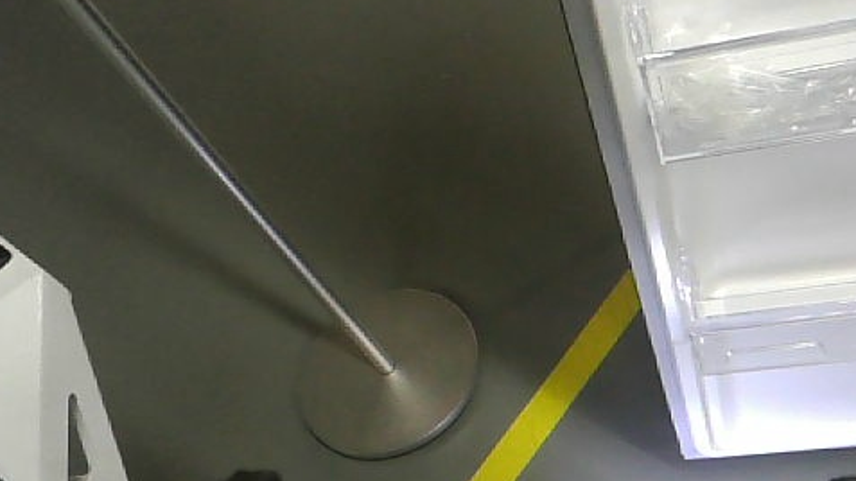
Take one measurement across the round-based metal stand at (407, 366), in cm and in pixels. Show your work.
Real size ~ 28.2 cm
Opposite edges: (304, 419), (474, 333)
Apparent size = sqrt((474 - 304)**2 + (419 - 333)**2) = 191 px
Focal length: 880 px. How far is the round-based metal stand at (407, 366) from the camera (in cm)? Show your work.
Depth = focal length * real size / apparent size = 880 * 28.2 / 191 = 129.9 cm
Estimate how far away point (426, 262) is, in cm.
145.1
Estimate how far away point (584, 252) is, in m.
1.386
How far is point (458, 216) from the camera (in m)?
1.487
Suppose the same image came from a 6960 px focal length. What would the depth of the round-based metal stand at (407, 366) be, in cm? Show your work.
Depth = focal length * real size / apparent size = 6960 * 28.2 / 191 = 1027.6 cm
